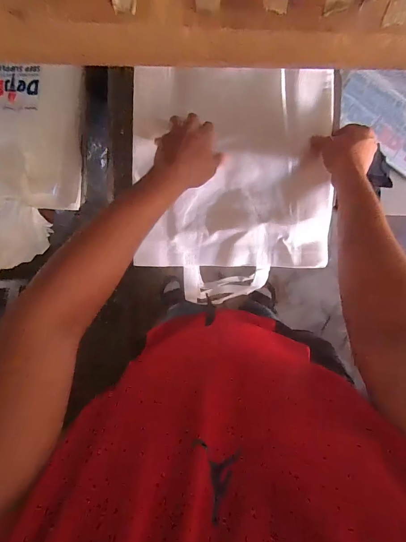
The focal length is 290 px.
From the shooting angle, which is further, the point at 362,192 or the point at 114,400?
the point at 362,192

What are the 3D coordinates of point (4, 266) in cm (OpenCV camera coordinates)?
(-40.6, -0.9, 60.0)

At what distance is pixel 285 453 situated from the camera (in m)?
0.229

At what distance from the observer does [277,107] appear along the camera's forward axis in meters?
0.498

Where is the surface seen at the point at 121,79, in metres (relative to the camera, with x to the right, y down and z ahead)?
(-0.171, -0.399, 0.614)

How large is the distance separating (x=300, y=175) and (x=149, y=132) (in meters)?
0.271

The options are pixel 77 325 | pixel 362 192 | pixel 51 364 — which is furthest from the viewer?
pixel 362 192

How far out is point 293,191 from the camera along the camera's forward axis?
0.507m

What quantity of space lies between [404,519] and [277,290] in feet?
4.044

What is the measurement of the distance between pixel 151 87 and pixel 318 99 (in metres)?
0.283

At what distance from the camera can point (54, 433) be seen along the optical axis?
0.760 ft

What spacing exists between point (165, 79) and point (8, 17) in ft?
1.263

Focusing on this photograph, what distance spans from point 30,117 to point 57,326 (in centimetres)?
51.8

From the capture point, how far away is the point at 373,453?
0.217 m

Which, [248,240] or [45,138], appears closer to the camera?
[248,240]

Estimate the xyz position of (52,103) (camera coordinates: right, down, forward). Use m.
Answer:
(-0.291, -0.323, 0.566)

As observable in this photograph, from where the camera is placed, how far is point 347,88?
2.038 feet

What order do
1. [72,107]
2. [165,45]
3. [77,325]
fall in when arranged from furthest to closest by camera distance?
[72,107] > [77,325] > [165,45]

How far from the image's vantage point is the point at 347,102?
62.4 cm

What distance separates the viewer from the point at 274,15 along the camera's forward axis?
141 mm

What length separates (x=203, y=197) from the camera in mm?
515

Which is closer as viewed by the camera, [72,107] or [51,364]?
[51,364]

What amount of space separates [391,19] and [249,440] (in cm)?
27.9
